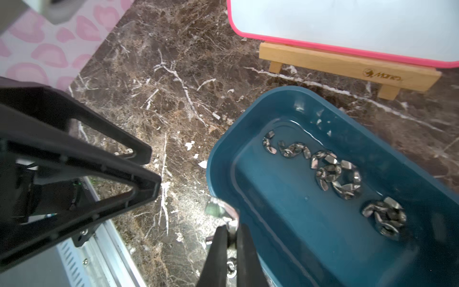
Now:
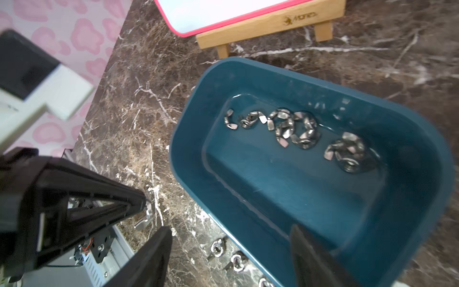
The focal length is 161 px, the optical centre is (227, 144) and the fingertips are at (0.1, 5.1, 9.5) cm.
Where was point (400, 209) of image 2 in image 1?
out of view
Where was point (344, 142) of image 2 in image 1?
[387, 207]
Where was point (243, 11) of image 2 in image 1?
[322, 40]
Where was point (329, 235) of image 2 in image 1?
[350, 286]
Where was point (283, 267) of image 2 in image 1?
out of view
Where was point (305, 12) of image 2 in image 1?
[391, 73]
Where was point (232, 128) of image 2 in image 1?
[271, 151]
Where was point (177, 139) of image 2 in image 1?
[220, 148]
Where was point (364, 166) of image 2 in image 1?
[399, 235]
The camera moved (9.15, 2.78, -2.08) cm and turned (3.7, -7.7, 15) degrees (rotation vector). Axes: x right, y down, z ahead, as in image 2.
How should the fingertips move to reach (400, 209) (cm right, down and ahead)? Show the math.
Match in image 1: out of view, so can't triangulate
Estimated depth ≈ 14.1 cm
Right of the camera ≈ 15.3 cm
Down from the camera ≈ 5.4 cm
Offset = (right, down, depth) − fingertips = (15.3, 5.4, 14.1) − (0.1, 5.1, 9.5) = (15.2, 0.3, 4.6) cm
Would the fingertips close on that exact spot? no
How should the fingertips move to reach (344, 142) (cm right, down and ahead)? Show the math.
Match in image 1: (387, 207)
Lens distortion: small
Without the rotation = (387, 207) rotated by (-3.7, 7.7, -15) degrees = (457, 175)
Disparity in x = 457 − 344 = 113 px
Pixels from centre = 457 − 227 = 230 px
Depth = (focal length × move right − pixels from centre × move ahead) / disparity = (161 × 9.15 − 230 × (-2.08)) / 113 = (1473.15 − (-478.4)) / 113 = 1951.55 / 113 = 17.3 cm
Right of the camera = (x − centre x) × depth / focal length = (344 − 227) × 17.3 / 161 = 12.6 cm
Down from the camera = (y − centre y) × depth / focal length = (142 − 144) × 17.3 / 161 = -0.2 cm
Offset = (right, down, depth) − fingertips = (12.6, -0.2, 17.3) − (0.1, 5.1, 9.5) = (12.5, -5.3, 7.8) cm
Would the fingertips close on that exact spot? no
